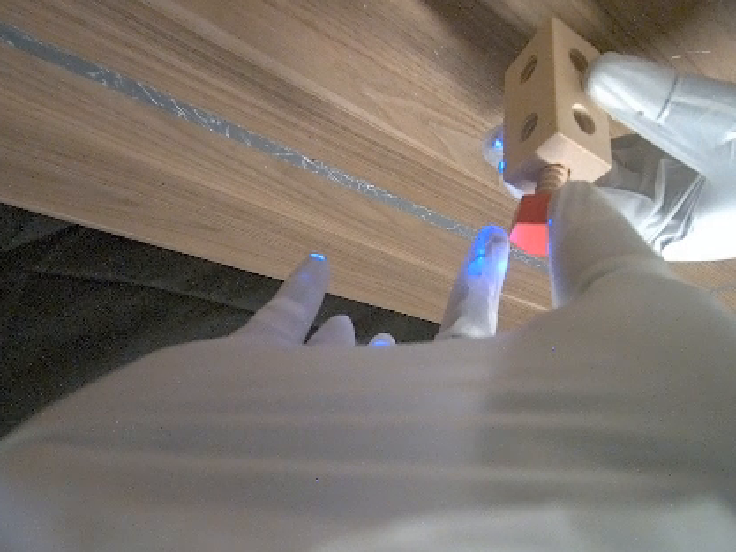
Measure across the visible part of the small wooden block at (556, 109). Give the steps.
True size ≈ 5.8 cm
Edge pixels: (556, 20), (556, 163)
Apparent size = 163 − 20 = 143 px
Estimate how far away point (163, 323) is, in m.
0.495
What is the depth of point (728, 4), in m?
0.233
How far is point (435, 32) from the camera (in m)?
0.252
